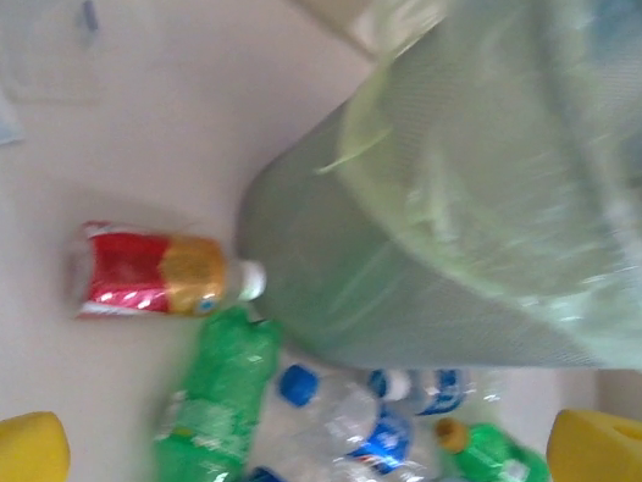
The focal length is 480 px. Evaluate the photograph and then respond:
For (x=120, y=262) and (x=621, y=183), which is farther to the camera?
(x=120, y=262)

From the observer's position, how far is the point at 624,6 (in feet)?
1.091

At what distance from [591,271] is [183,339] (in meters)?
0.271

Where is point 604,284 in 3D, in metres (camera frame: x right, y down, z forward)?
(0.107, 0.017, 0.184)

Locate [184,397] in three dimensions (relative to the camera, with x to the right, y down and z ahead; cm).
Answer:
(-8.8, 10.1, 30.4)

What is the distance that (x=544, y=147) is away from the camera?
0.177m

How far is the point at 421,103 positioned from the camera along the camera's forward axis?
22.5 cm

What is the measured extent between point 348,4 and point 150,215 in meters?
0.365

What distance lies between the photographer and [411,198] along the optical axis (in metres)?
0.229

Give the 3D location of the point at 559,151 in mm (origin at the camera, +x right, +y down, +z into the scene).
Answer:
(85, -32, 175)

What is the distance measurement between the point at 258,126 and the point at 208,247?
172 mm

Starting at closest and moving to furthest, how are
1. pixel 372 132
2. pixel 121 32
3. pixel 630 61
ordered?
pixel 372 132 → pixel 630 61 → pixel 121 32

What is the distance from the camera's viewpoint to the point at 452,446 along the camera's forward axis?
45.4cm

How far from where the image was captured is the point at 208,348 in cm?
32.4

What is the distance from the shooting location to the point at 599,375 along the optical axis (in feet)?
2.569

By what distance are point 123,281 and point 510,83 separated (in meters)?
0.224

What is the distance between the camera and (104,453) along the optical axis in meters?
0.296

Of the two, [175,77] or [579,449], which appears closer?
[579,449]

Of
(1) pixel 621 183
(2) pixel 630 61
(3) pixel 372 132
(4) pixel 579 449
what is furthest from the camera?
(2) pixel 630 61

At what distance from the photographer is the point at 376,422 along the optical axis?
375 millimetres

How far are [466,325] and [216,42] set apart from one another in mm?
346

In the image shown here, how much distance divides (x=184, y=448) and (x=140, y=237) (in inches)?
5.21

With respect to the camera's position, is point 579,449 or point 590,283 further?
point 590,283
